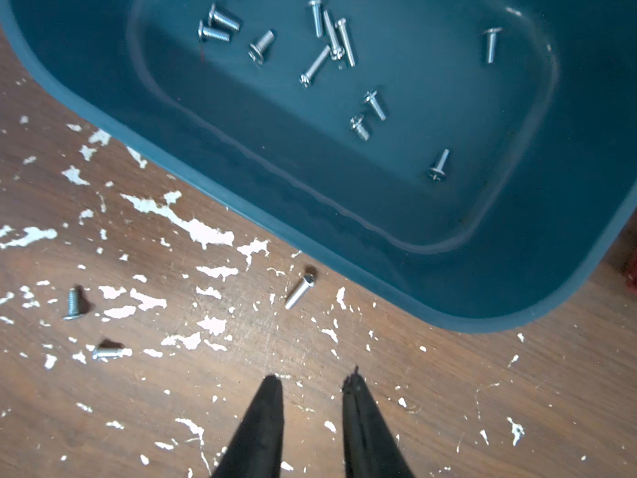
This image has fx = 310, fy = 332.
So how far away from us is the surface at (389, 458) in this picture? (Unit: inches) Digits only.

2.7

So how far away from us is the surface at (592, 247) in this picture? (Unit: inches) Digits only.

4.7

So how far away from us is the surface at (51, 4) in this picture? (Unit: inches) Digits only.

4.4

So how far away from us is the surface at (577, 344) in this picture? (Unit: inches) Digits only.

7.8

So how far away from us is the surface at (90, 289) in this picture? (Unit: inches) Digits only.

7.2

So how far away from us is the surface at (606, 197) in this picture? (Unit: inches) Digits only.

4.8

